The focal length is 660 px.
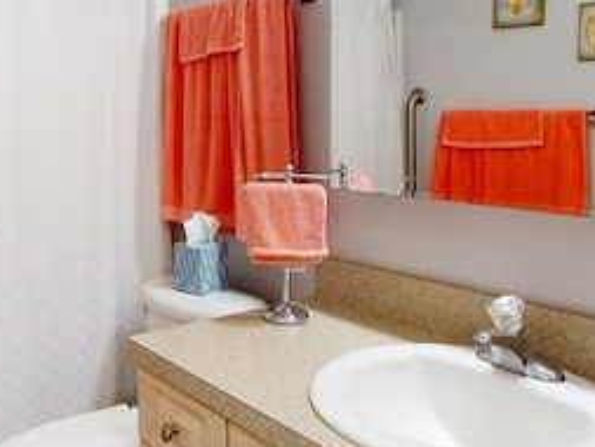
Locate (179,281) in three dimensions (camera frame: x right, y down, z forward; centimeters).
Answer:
(-34, 15, 187)

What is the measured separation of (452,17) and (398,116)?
240mm

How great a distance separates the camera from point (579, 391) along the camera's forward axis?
117cm

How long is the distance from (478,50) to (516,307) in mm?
493

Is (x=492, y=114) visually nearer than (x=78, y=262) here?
Yes

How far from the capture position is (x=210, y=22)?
6.14ft

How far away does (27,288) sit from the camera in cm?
191

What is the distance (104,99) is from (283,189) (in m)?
0.80

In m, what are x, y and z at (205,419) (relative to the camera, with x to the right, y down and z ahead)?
(-0.17, 0.33, 1.19)

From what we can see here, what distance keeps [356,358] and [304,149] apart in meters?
0.66

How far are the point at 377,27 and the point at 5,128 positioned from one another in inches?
42.5

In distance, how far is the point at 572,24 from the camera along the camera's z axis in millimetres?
1213

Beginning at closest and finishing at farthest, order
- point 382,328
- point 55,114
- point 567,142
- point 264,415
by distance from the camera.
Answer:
point 264,415 < point 567,142 < point 382,328 < point 55,114

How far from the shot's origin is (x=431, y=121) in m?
1.44

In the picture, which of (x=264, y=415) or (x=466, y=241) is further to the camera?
(x=466, y=241)

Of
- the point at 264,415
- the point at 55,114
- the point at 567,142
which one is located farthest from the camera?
the point at 55,114

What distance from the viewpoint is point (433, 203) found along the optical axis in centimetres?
149

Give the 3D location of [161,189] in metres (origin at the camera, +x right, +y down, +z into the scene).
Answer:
(-0.45, -0.12, 2.13)

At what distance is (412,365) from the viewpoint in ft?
4.32

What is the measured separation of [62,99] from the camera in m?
1.90

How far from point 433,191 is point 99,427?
1029mm

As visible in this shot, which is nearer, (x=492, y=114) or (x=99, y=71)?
(x=492, y=114)

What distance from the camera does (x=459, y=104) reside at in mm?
1396
